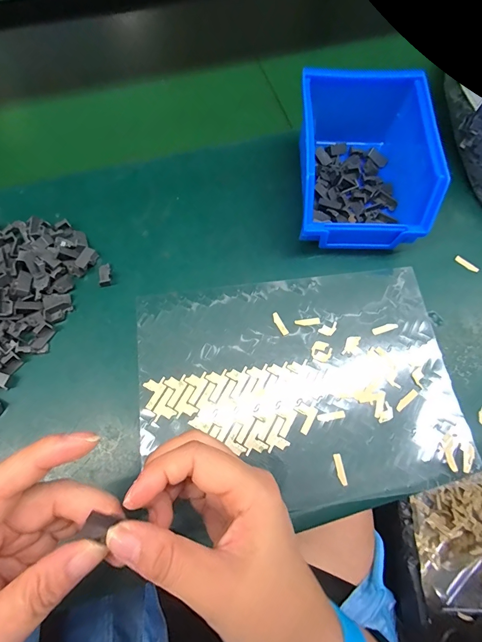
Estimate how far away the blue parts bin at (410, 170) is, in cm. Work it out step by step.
Endpoints: (374, 71), (374, 250)
Real span ≈ 16.0 cm
Span in pixels = 250 − 71 = 179 px
Focal length ≈ 350 px
Distance from the camera = focal length × real span / span in pixels = 350 × 16.0 / 179 = 31.3 cm
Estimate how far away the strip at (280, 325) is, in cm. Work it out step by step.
Endpoints: (272, 313), (286, 335)
Real span ≈ 2.3 cm
Span in pixels = √((286 − 272)² + (335 − 313)²) = 26 px
Distance from the camera = focal length × real span / span in pixels = 350 × 2.3 / 26 = 31.0 cm
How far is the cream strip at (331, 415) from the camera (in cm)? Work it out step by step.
Endpoints: (317, 419), (345, 413)
Real span ≈ 2.2 cm
Span in pixels = √((345 − 317)² + (419 − 413)²) = 29 px
Distance from the camera = focal length × real span / span in pixels = 350 × 2.2 / 29 = 26.6 cm
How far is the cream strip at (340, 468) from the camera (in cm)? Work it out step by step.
Endpoints: (335, 453), (344, 486)
Real span ≈ 2.5 cm
Span in pixels = √((344 − 335)² + (486 − 453)²) = 34 px
Distance from the camera = focal length × real span / span in pixels = 350 × 2.5 / 34 = 25.7 cm
